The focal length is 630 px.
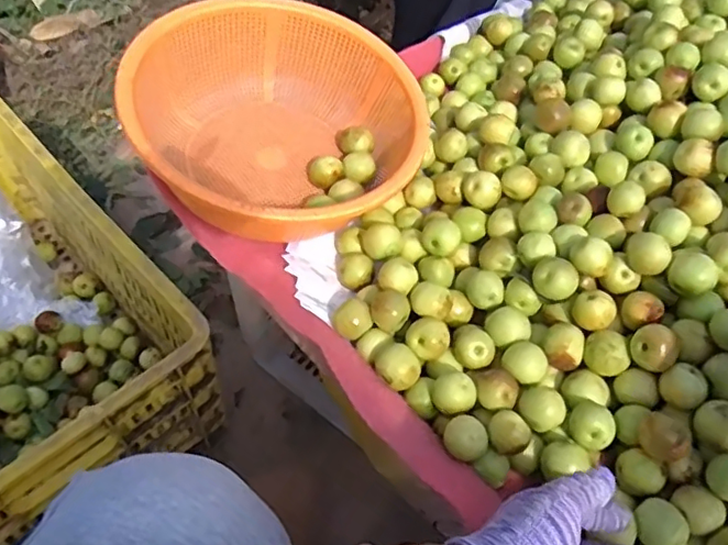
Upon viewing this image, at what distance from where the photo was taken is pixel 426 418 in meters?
0.493

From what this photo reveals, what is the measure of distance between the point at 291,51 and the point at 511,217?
0.296 meters

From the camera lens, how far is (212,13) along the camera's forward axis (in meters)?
0.605

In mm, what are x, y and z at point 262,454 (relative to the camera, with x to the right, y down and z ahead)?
(-138, 247, 870)

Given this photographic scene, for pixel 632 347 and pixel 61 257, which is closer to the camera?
pixel 632 347

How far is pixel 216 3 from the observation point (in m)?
0.602

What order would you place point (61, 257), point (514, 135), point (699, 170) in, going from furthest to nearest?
point (61, 257)
point (514, 135)
point (699, 170)

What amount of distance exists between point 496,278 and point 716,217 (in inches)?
7.45

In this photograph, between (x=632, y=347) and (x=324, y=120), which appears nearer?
(x=632, y=347)

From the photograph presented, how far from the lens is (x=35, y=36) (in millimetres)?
1515

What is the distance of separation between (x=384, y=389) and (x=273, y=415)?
44.9cm

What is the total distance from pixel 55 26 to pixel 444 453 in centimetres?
150.7

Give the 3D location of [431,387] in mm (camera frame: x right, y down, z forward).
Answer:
(52, 88, 485)

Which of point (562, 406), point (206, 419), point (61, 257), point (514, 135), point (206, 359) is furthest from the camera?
point (61, 257)

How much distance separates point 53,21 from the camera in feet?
4.997

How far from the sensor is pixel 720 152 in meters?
0.528

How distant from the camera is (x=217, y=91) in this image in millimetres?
650

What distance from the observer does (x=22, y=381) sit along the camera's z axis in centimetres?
86.7

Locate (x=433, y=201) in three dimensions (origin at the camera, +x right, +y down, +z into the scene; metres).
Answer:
(0.068, -0.069, 0.609)

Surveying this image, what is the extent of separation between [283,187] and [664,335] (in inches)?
14.13

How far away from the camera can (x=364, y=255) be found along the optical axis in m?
0.565

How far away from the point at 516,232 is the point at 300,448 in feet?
1.543

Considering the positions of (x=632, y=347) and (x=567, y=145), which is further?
(x=567, y=145)
